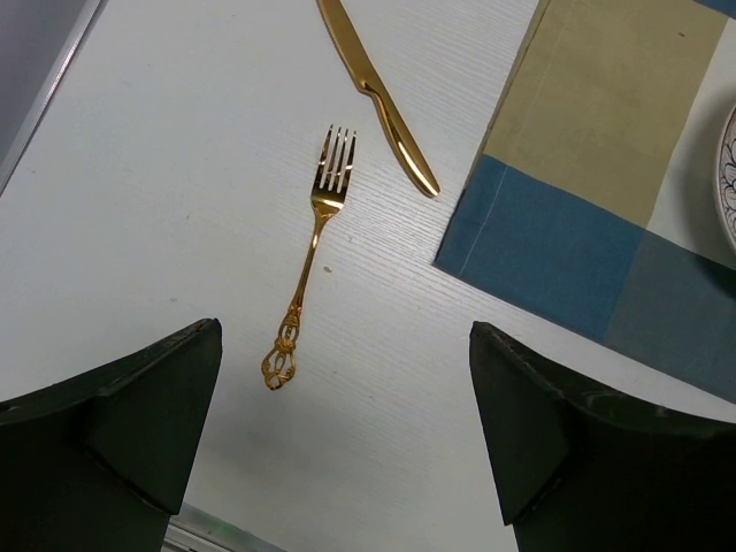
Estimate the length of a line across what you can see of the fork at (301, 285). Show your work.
Physical size ≈ 21.0 cm
Edge pixels: (273, 388), (346, 129)
Size in the image = √((346 - 273)² + (388 - 129)²) = 269 px
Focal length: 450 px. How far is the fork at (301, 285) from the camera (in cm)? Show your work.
Distance = focal length × physical size / size in the image = 450 × 21.0 / 269 = 35.1 cm
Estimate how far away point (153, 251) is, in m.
0.35
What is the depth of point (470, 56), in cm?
36.2
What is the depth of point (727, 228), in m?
0.34
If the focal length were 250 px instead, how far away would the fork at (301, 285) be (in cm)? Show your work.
Distance = focal length × physical size / size in the image = 250 × 21.0 / 269 = 19.5 cm
